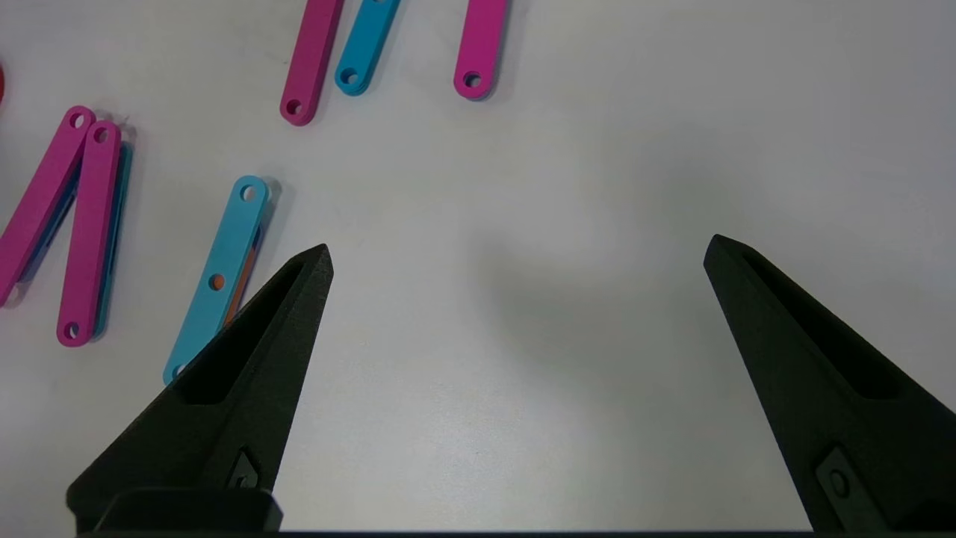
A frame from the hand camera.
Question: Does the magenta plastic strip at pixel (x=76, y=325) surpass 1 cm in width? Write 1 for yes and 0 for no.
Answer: 1

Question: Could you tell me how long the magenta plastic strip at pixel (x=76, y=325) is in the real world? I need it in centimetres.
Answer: 12.8

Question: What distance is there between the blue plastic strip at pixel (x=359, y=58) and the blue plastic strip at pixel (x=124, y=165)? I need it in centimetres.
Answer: 15.7

